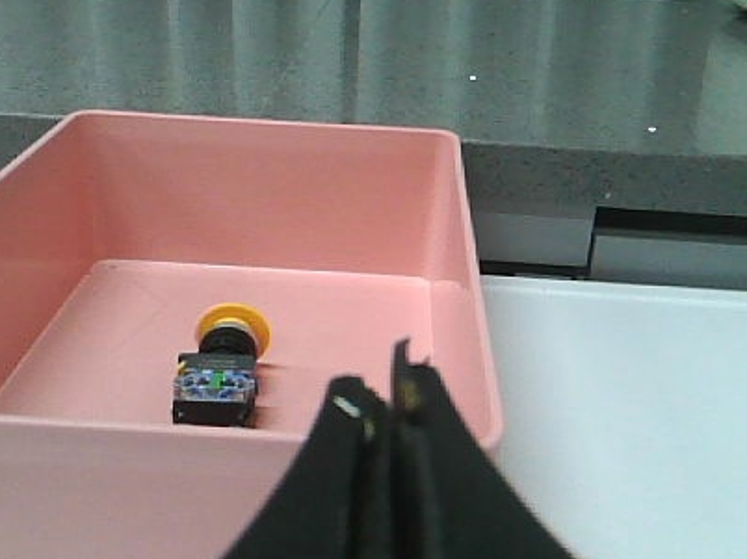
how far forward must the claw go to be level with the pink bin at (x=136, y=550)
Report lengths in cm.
The pink bin at (x=136, y=550) is 13.9 cm ahead.
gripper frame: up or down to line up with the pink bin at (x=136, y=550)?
The gripper should go down.
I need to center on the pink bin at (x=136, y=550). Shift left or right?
The answer is left.
